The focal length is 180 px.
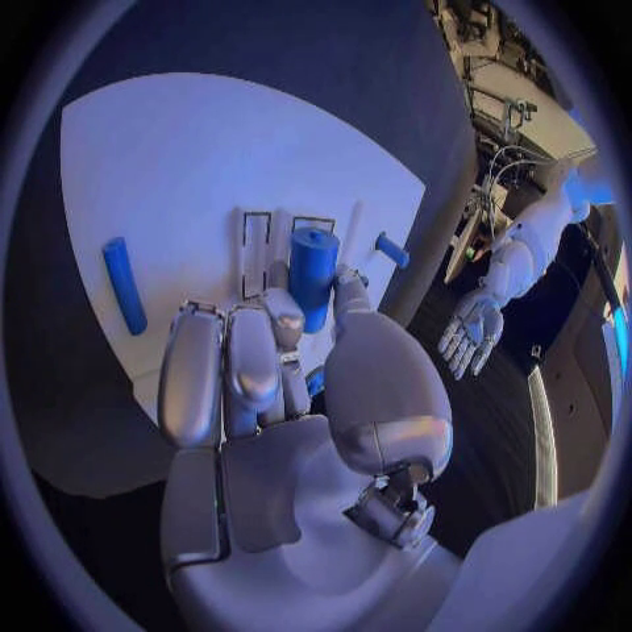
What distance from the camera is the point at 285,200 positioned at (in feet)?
0.355

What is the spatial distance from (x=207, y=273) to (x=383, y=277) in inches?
9.17

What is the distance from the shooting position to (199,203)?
0.258 ft

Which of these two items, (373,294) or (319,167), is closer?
(319,167)

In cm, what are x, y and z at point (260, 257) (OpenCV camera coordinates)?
(-3.6, -3.2, 12.0)

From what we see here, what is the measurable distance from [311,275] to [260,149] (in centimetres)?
6.8

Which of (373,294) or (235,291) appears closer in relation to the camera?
(235,291)

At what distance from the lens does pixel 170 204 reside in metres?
0.069

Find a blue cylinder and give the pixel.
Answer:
(314, 270)

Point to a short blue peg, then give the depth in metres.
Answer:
(391,249), 0.178 metres

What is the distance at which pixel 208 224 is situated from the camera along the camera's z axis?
8.8cm

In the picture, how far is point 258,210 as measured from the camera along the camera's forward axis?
10.2 centimetres

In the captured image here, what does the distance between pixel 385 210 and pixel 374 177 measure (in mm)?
41

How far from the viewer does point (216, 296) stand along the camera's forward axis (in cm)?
11.6

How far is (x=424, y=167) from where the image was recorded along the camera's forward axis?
17.4 cm

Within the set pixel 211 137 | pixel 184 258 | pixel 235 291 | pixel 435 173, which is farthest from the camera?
pixel 435 173

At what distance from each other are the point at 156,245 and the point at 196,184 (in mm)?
35

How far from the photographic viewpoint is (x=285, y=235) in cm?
12.2

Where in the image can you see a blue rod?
[123,282]

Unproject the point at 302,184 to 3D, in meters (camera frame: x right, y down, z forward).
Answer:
(-0.006, -0.071, 0.109)
